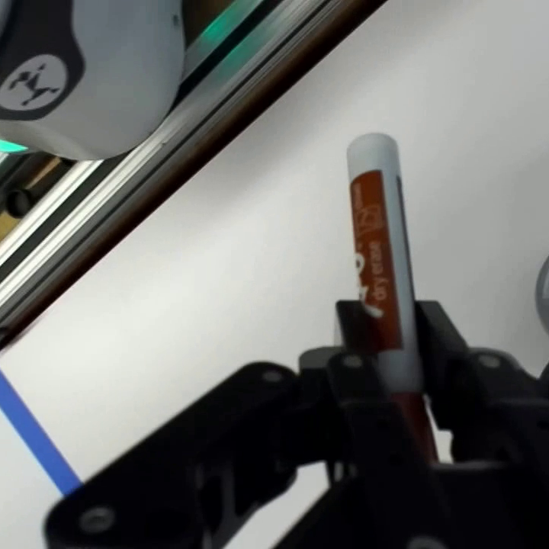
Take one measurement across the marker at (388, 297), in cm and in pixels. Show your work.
True size ≈ 1.5 cm
Edge pixels: (360, 301), (413, 294)
Size in the image = sqrt((413 - 360)^2 + (301 - 294)^2) = 53 px
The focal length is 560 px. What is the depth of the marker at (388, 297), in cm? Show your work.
Depth = focal length * true size / size in the image = 560 * 1.5 / 53 = 15.8 cm
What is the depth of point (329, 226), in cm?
40.0
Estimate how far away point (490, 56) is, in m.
0.36
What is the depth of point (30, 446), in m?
0.48
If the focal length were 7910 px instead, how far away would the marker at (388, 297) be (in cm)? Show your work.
Depth = focal length * true size / size in the image = 7910 * 1.5 / 53 = 223.9 cm
